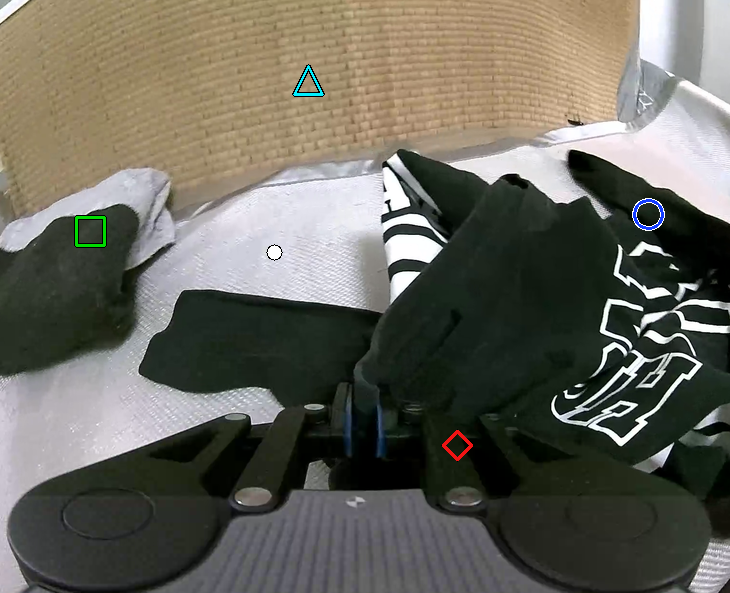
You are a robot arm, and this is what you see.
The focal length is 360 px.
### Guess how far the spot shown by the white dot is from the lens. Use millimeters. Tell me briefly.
Somewhere near 308 millimetres.

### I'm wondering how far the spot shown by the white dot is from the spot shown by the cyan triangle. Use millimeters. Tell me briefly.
Around 218 millimetres, point to point.

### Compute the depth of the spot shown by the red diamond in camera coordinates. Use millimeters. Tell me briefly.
Approximately 73 millimetres.

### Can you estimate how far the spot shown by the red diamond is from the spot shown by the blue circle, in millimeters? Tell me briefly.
The distance is about 381 millimetres.

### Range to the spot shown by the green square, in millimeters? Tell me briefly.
Depth: 231 millimetres.

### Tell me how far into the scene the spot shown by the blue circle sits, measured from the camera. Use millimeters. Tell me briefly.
It's roughly 289 millimetres from the lens.

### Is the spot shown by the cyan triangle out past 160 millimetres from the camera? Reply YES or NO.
YES

